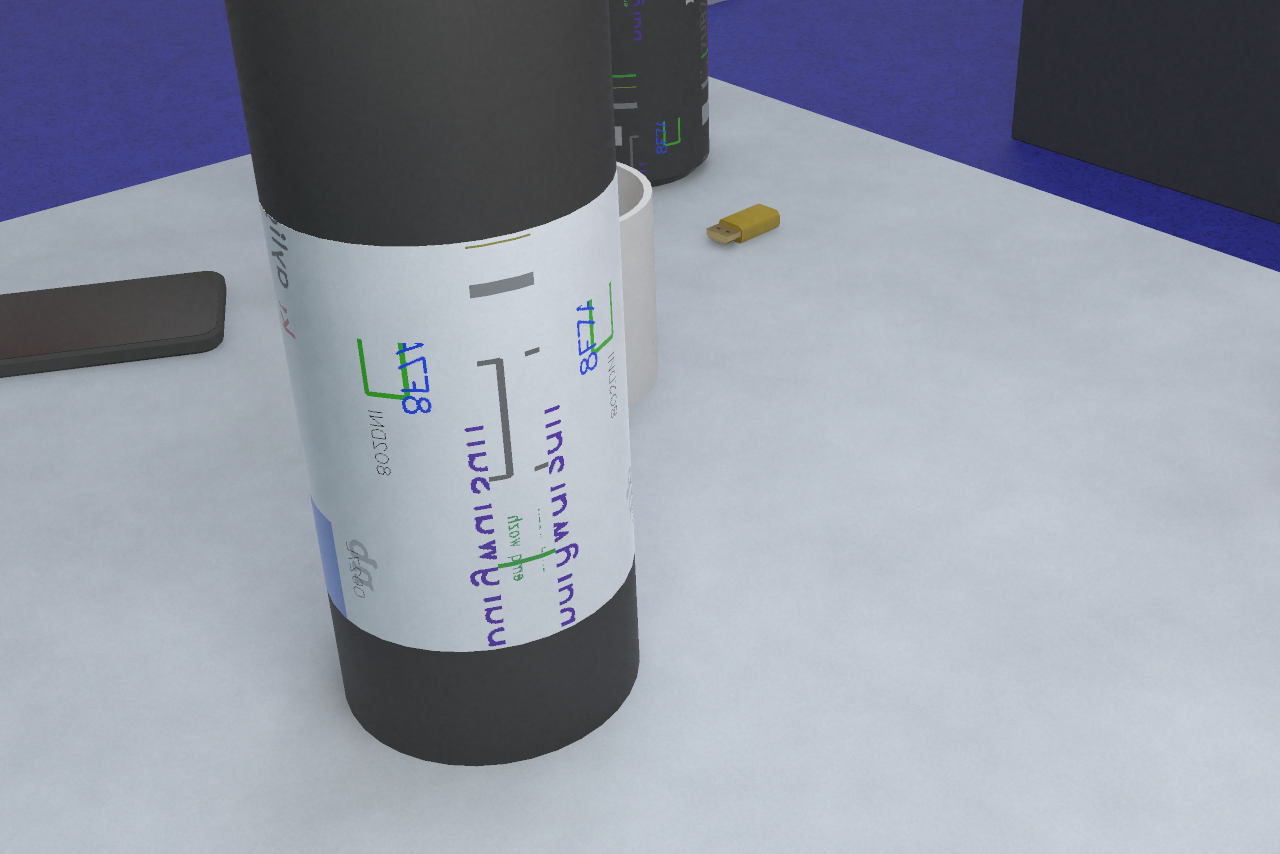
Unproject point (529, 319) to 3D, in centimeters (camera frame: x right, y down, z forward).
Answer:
(-2.6, -2.5, 35.8)

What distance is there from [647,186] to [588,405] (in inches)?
8.32

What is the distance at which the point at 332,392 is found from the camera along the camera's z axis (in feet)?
1.216

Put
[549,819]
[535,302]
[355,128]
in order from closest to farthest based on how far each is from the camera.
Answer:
[355,128] < [535,302] < [549,819]

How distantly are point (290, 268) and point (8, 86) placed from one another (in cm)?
310.9

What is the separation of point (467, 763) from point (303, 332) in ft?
0.428

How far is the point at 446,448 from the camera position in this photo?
36.9 cm

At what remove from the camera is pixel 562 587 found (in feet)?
1.313

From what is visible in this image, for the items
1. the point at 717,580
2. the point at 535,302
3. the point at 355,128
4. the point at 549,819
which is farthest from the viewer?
the point at 717,580

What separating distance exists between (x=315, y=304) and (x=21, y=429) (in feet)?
0.929

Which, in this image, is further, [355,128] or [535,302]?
[535,302]

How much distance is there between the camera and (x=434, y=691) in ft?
1.341

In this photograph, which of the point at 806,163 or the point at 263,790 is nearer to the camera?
the point at 263,790

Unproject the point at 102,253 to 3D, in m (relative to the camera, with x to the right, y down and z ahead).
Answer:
(-0.256, -0.083, 0.732)

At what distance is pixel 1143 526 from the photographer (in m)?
0.507

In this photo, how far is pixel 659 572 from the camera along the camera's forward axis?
0.495m

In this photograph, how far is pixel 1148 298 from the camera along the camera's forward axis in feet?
2.135

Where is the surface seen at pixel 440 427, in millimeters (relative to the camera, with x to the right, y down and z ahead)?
(-48, 0, 366)

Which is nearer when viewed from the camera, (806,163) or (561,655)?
(561,655)

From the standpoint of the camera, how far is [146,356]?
633 mm

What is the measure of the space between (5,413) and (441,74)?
353mm

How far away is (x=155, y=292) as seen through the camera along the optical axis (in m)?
0.673

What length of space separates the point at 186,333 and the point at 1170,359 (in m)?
0.399
